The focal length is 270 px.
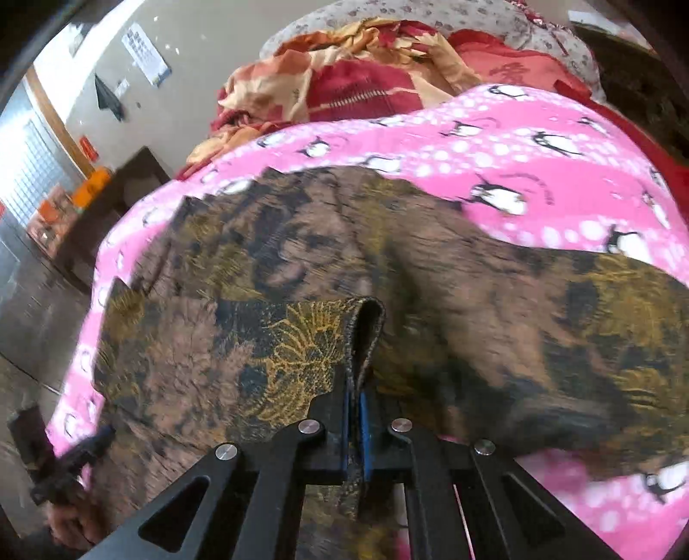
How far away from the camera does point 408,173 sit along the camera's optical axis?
8.43 inches

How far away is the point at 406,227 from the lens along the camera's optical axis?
167 mm

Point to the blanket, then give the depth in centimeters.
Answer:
(538, 142), 16.3 centimeters

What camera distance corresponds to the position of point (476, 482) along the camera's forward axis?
0.06 m

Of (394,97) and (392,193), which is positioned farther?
(394,97)

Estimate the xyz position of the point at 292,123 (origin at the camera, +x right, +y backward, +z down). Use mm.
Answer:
(-108, -428, -357)

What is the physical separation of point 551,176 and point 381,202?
0.470ft

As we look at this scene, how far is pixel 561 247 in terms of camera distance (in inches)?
5.01

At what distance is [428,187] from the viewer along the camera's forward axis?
196mm

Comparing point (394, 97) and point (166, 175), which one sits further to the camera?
point (166, 175)

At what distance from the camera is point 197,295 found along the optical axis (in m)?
0.23

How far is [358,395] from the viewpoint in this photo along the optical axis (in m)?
0.10

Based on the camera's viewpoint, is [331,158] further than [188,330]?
Yes

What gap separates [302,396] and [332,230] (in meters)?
0.12

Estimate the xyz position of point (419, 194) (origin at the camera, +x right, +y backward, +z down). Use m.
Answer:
(0.052, -0.175, -0.079)

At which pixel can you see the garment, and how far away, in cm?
(362,328), 12.4 cm

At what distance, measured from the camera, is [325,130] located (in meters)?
0.33

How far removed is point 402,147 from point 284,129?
0.25 metres

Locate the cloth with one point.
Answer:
[495,280]

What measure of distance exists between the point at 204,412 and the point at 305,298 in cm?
11.8
